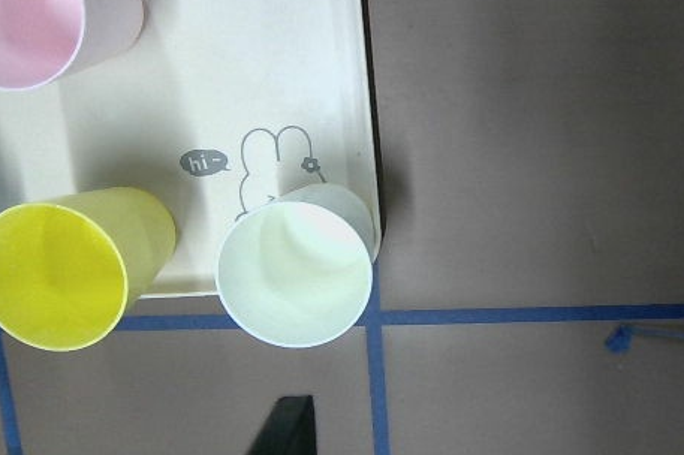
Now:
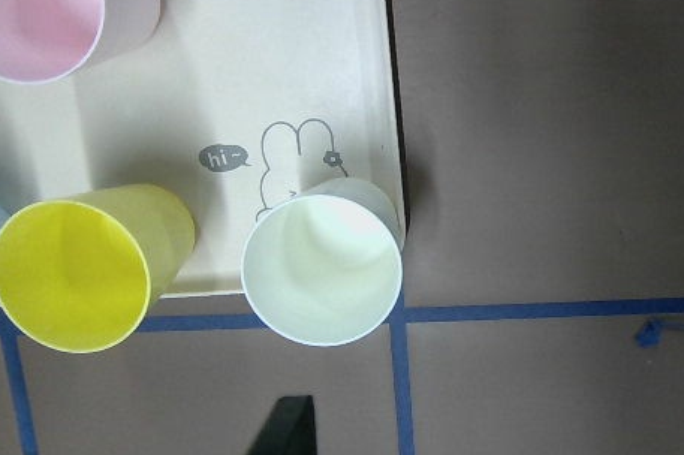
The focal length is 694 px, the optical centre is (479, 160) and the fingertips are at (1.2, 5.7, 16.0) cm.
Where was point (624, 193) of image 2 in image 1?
[596, 202]
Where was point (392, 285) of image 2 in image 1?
[364, 289]
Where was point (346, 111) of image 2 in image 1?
[323, 119]
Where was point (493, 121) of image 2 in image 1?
[467, 131]
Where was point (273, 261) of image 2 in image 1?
[248, 264]
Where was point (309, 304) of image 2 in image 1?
[283, 307]
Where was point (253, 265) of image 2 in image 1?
[229, 269]
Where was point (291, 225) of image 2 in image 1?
[267, 230]
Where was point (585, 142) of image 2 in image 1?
[558, 152]
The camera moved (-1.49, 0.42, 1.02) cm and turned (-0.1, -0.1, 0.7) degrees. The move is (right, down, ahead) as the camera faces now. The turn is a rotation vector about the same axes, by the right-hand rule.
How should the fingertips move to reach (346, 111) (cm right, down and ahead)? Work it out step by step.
Same point in image 1: (323, 119)
Lens distortion: small
With the camera's turn undone = (323, 119) rotated by (0.1, 0.1, -0.7) degrees = (324, 120)
Parallax in x = 324 - 346 = -22 px
Pixels from centre = 324 - 479 = -155 px
Depth = (focal length × move right - pixels from centre × move ahead) / parallax = (694 × (-1.49) - (-155) × 1.02) / (-22) = (-1034.06 - (-158.1)) / (-22) = -875.96 / (-22) = 39.8 cm
Right of the camera = (x - centre x) × depth / focal length = (346 - 479) × 39.8 / 694 = -7.6 cm
Down from the camera = (y - centre y) × depth / focal length = (111 - 160) × 39.8 / 694 = -2.8 cm
From the fingertips = (right, down, depth) - fingertips = (-7.6, -2.8, 39.8) - (1.2, 5.7, 16.0) = (-8.8, -8.5, 23.8) cm
Between the fingers? no
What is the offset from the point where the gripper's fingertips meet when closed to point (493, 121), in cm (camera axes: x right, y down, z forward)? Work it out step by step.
Same point in image 1: (467, 131)
Lens distortion: small
With the camera's turn undone = (467, 131) rotated by (0.1, 0.1, -0.7) degrees = (468, 130)
Parallax in x = 468 - 493 = -25 px
Pixels from centre = 468 - 479 = -11 px
Depth = (focal length × move right - pixels from centre × move ahead) / parallax = (694 × (-1.49) - (-11) × 1.02) / (-25) = (-1034.06 - (-11.22)) / (-25) = -1022.84 / (-25) = 40.9 cm
Right of the camera = (x - centre x) × depth / focal length = (493 - 479) × 40.9 / 694 = 0.8 cm
Down from the camera = (y - centre y) × depth / focal length = (121 - 160) × 40.9 / 694 = -2.3 cm
From the fingertips = (right, down, depth) - fingertips = (0.8, -2.3, 40.9) - (1.2, 5.7, 16.0) = (-0.4, -8.0, 24.9) cm
Between the fingers? no
